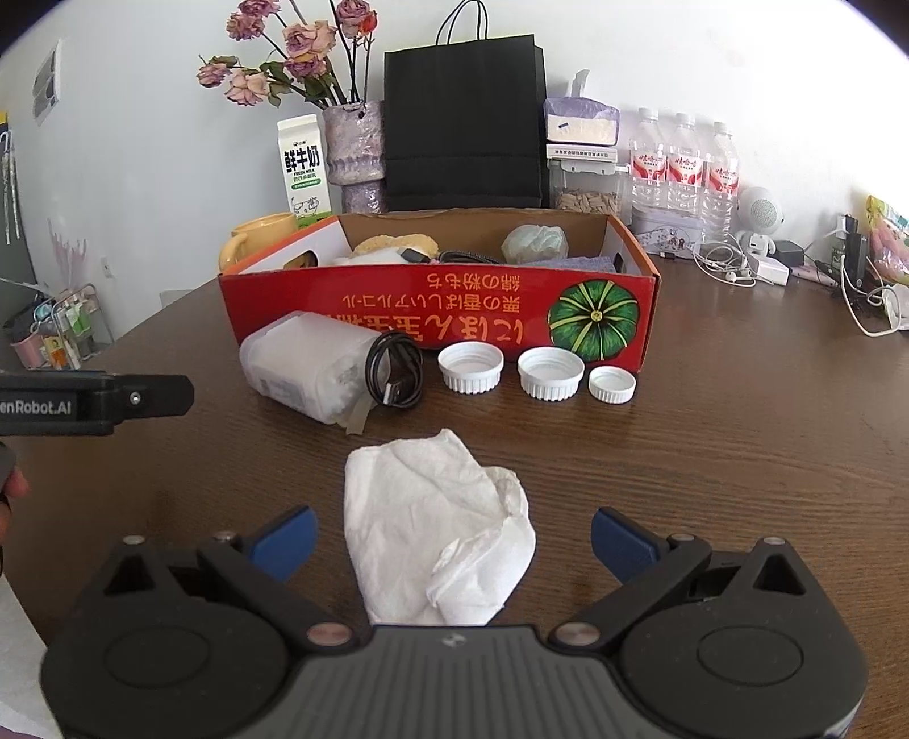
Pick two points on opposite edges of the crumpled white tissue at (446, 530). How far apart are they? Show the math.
Physical span ≈ 7.6 cm
Opposite edges: (348, 552), (529, 513)
Apparent span = √((529 − 348)² + (552 − 513)²) = 185 px
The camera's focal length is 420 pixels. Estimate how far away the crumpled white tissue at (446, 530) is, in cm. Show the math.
Distance from the camera = focal length × physical span ÷ apparent span = 420 × 7.6 ÷ 185 = 17.3 cm
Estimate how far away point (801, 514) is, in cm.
16.0
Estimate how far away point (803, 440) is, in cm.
20.3
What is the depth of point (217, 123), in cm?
72.7
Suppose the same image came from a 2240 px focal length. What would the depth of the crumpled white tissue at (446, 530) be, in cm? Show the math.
Distance from the camera = focal length × physical span ÷ apparent span = 2240 × 7.6 ÷ 185 = 92.0 cm
